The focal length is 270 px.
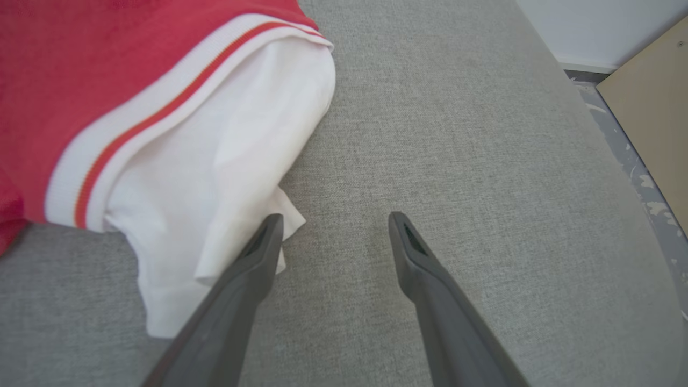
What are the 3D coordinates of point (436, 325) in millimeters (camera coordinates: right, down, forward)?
(23, 29, 68)

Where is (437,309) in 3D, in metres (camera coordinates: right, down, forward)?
(0.024, 0.026, 0.070)

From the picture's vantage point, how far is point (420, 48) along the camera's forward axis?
18.0 centimetres

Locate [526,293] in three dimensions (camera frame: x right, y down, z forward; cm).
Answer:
(9.6, 4.2, 13.7)

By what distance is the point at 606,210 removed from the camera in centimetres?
17.5

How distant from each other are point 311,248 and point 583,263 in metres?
0.16

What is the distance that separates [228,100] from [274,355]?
10.7cm

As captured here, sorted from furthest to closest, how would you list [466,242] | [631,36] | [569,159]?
[631,36] > [569,159] > [466,242]

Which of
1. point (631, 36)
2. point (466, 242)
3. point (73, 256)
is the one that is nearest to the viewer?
point (73, 256)

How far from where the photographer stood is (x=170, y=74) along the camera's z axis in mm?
100

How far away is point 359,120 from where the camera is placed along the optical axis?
0.478 feet

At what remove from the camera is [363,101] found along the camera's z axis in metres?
0.15

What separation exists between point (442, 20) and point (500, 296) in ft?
0.67

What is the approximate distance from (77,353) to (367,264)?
0.384 feet

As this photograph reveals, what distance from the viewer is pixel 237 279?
0.07m

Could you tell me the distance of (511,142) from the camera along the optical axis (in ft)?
0.56

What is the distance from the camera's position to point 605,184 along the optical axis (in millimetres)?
185

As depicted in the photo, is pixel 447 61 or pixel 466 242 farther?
pixel 447 61

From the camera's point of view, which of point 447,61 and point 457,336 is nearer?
point 457,336

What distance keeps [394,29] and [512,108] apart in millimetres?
100

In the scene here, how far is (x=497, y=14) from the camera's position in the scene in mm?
232

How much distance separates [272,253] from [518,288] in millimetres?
128

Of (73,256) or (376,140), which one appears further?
(376,140)
